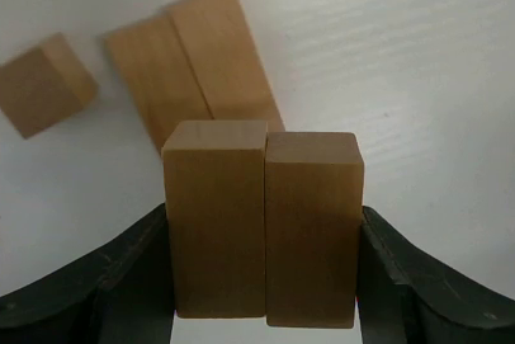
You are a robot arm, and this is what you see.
By my estimate, the short cube located at (38, 84) is 16.3 centimetres from the camera.
The physical width of the short cube located at (38, 84) comes out to 3.2 centimetres.
The distance from the camera to the white table located at (490, 1) is 20.1 centimetres.
